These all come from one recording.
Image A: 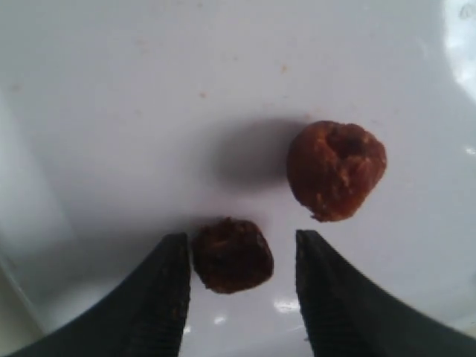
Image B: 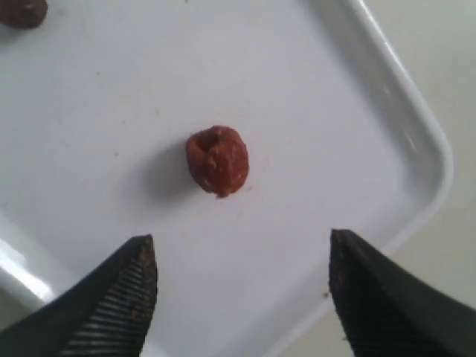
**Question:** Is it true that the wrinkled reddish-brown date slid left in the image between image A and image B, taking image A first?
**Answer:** yes

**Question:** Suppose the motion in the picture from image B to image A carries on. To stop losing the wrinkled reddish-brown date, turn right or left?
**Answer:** right

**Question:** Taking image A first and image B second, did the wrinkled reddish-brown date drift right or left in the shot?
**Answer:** left

